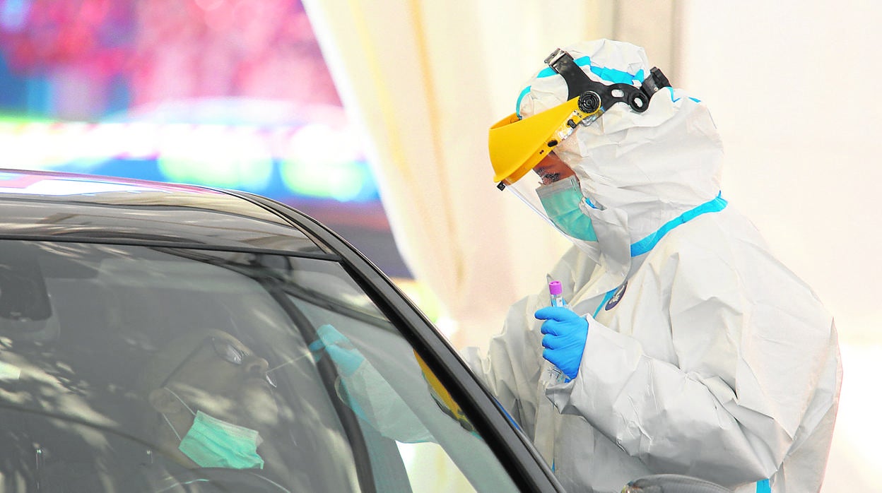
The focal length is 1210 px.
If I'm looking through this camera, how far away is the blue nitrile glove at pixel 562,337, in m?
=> Maybe 2.029 metres.
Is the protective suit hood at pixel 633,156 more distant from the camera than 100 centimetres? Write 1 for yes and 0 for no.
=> 1
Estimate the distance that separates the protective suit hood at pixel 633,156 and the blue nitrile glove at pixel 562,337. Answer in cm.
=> They're about 38.4 centimetres apart.
